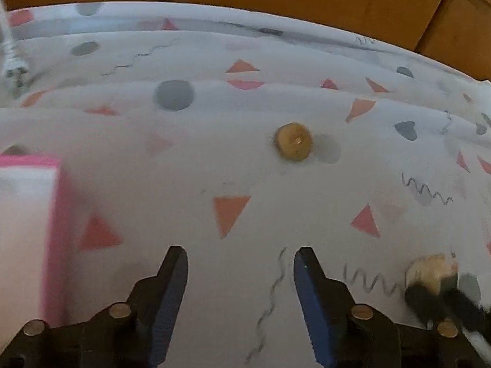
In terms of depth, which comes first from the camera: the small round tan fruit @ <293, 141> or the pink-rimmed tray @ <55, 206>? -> That would be the pink-rimmed tray.
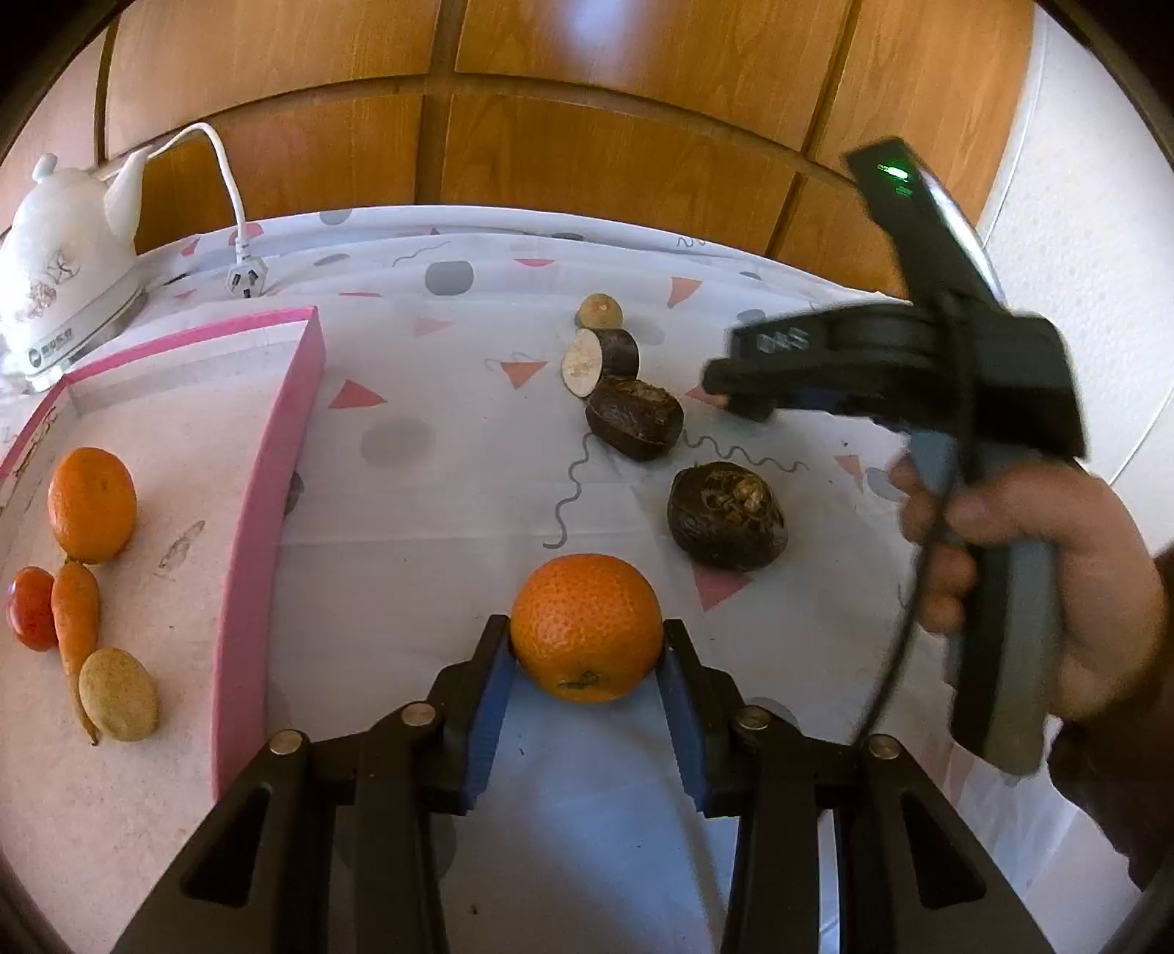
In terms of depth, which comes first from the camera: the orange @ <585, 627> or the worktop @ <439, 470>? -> That would be the orange.
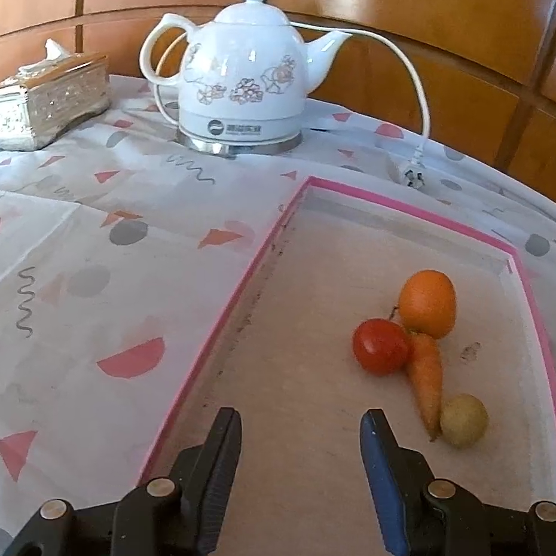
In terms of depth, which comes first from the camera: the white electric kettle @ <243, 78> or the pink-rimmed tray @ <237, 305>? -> That would be the pink-rimmed tray.
